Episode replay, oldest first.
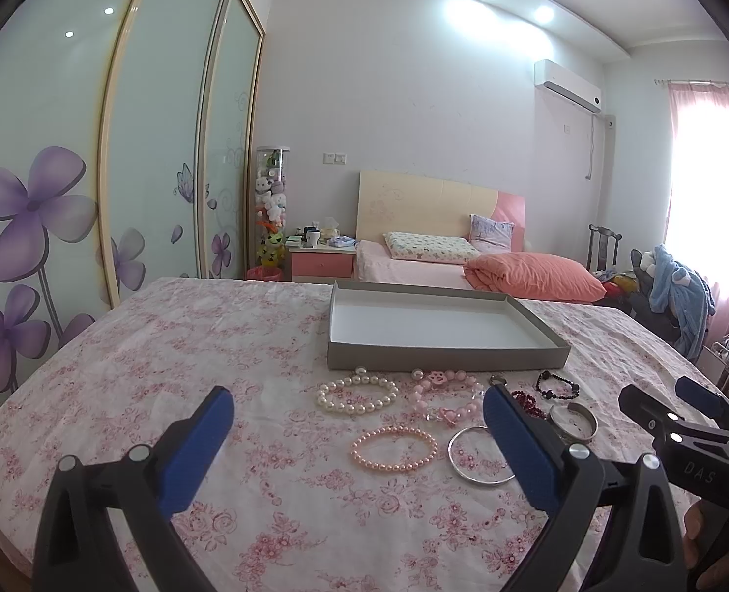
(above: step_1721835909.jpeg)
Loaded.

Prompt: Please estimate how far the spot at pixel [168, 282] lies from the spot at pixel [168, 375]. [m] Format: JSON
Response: {"estimate_m": 0.343}

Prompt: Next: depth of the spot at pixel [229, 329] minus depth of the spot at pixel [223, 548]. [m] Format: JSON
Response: {"estimate_m": 0.257}

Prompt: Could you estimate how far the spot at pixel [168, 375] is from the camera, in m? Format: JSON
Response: {"estimate_m": 0.268}

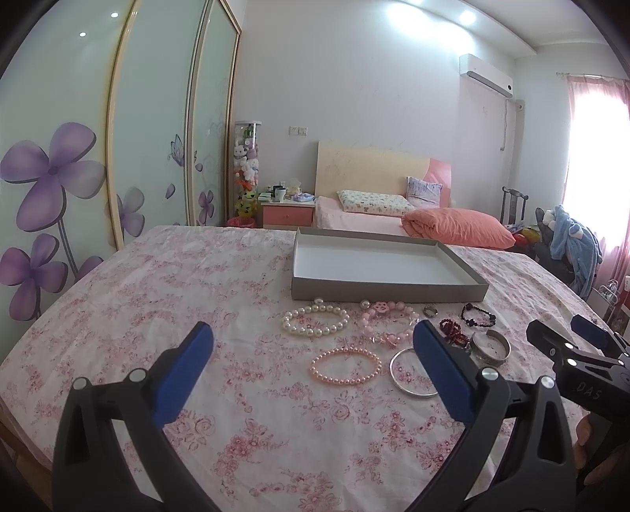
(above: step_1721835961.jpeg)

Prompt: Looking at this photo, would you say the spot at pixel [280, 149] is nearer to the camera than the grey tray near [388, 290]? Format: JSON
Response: {"estimate": false}

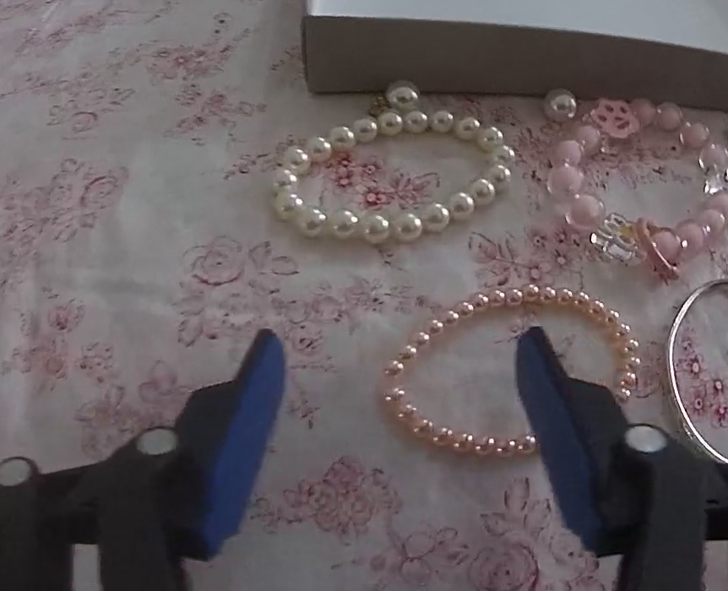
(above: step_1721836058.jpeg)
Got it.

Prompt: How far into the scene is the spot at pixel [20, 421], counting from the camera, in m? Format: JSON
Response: {"estimate_m": 0.122}

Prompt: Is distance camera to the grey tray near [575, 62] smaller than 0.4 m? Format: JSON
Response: {"estimate": true}

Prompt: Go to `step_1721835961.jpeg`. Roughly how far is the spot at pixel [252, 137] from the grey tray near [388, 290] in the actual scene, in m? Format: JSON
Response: {"estimate_m": 2.057}

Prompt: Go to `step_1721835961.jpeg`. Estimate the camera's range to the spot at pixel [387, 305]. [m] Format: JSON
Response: {"estimate_m": 0.309}

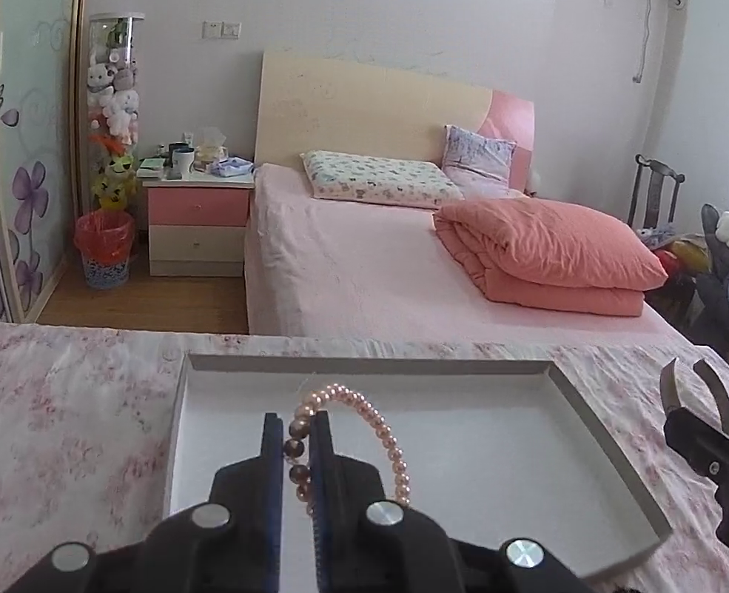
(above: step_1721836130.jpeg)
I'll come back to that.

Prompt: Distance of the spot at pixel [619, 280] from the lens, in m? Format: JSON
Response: {"estimate_m": 1.275}

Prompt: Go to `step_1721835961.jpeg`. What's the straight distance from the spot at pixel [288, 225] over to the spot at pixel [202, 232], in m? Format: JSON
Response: {"estimate_m": 1.603}

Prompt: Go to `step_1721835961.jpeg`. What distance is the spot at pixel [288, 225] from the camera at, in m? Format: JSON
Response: {"estimate_m": 2.109}

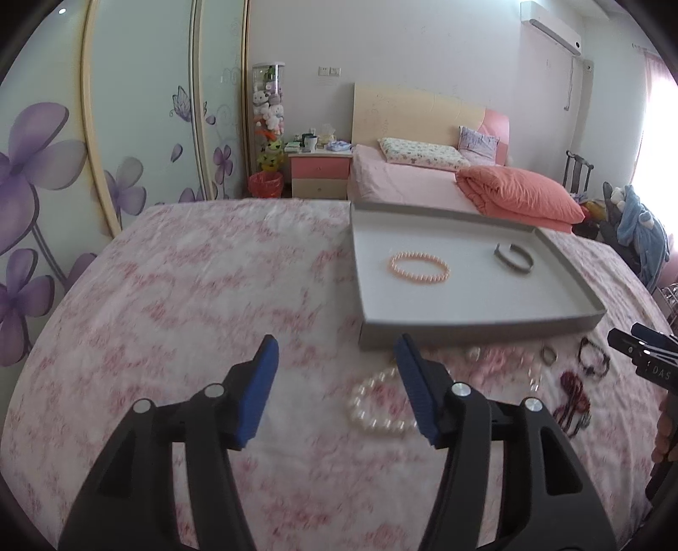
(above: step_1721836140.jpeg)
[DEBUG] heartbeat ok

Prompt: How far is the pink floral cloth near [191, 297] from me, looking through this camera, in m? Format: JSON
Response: {"estimate_m": 0.231}

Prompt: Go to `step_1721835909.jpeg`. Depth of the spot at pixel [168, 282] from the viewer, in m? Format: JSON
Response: {"estimate_m": 0.529}

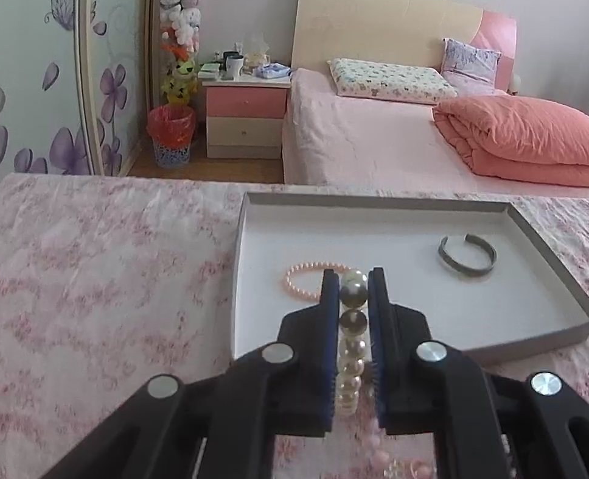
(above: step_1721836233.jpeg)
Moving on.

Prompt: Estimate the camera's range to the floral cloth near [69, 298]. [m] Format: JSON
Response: {"estimate_m": 0.293}

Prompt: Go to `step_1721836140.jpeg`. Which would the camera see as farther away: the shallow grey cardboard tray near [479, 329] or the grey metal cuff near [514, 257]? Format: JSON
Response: {"estimate": "grey metal cuff"}

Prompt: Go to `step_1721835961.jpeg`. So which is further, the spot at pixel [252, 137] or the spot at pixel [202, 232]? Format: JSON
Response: {"estimate": "spot at pixel [252, 137]"}

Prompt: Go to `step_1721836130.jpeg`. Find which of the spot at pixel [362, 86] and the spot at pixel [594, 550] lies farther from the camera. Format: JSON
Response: {"estimate": "spot at pixel [362, 86]"}

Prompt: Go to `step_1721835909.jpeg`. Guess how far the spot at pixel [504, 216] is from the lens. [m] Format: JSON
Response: {"estimate_m": 2.344}

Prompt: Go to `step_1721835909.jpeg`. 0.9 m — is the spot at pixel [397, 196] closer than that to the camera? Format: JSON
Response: {"estimate": false}

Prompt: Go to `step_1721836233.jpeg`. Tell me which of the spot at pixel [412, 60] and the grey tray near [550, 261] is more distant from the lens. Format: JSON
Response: {"estimate": "spot at pixel [412, 60]"}

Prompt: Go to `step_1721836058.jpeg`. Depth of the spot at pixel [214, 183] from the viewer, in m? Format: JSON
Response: {"estimate_m": 0.165}

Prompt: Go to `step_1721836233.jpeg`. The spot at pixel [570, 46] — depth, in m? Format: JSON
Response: {"estimate_m": 1.980}

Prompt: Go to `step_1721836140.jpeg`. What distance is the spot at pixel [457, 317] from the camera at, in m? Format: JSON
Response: {"estimate_m": 0.228}

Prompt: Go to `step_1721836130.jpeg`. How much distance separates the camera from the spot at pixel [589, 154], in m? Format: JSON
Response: {"estimate_m": 2.578}

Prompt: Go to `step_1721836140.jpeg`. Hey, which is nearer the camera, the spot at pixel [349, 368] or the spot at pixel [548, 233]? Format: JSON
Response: {"estimate": "spot at pixel [349, 368]"}

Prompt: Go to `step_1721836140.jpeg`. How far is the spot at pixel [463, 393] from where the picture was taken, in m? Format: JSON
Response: {"estimate_m": 0.069}

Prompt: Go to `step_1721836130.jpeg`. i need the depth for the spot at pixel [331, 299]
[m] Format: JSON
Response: {"estimate_m": 1.115}

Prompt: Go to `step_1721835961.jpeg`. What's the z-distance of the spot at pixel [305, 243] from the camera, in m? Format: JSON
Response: {"estimate_m": 0.493}

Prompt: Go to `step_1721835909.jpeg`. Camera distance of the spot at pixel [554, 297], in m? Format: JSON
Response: {"estimate_m": 1.271}

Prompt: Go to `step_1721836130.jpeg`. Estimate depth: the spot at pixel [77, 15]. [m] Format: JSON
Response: {"estimate_m": 1.441}

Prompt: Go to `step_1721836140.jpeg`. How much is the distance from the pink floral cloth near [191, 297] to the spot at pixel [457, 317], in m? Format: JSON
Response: {"estimate_m": 0.260}

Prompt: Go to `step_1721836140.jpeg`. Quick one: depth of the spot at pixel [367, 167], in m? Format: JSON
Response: {"estimate_m": 1.532}

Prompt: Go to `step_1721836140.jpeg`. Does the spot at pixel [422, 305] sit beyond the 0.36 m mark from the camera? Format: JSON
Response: {"estimate": false}

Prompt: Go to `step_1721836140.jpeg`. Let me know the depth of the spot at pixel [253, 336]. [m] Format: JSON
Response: {"estimate_m": 0.202}

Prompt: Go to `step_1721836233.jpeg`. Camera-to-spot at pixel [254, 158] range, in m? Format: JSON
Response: {"estimate_m": 2.062}

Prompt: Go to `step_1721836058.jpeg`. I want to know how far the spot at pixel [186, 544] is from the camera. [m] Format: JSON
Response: {"estimate_m": 0.068}

